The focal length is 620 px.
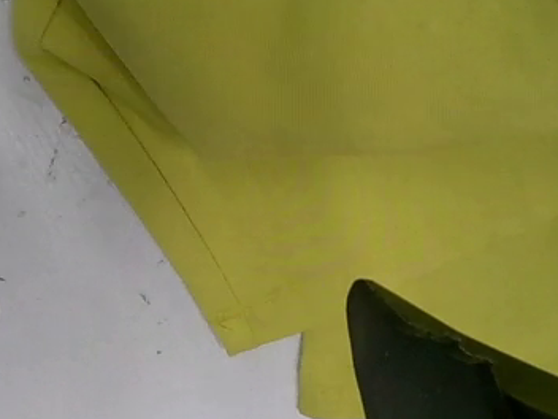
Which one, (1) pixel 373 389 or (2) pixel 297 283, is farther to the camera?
(2) pixel 297 283

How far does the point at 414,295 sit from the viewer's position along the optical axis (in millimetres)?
258

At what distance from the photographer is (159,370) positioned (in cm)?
26.0

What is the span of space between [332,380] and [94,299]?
0.358 ft

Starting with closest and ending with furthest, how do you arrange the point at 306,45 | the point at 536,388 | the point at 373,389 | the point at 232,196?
1. the point at 536,388
2. the point at 373,389
3. the point at 306,45
4. the point at 232,196

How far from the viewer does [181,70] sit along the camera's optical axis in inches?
6.55

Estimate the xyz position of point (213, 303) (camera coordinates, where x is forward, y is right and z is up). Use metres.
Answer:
(0.243, -0.026, -0.037)

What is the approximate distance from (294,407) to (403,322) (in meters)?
0.185

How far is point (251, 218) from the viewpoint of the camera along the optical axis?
22.5 centimetres

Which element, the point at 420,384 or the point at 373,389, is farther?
the point at 373,389

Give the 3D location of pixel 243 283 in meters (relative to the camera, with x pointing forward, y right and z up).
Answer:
(0.240, -0.014, -0.028)

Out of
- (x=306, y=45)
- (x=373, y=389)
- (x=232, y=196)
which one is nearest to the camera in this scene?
(x=373, y=389)

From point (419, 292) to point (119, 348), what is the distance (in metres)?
0.124

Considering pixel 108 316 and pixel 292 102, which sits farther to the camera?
pixel 108 316

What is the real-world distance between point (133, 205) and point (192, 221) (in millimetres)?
22

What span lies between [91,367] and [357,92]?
16.0 centimetres

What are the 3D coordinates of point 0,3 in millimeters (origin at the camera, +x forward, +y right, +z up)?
(175, -82, 61)

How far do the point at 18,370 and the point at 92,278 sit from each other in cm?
5.8

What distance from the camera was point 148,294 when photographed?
0.782 feet

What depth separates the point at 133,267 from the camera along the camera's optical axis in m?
0.231

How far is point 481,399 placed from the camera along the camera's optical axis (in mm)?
84

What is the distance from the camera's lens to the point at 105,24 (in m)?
0.161

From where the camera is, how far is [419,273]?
25.2cm
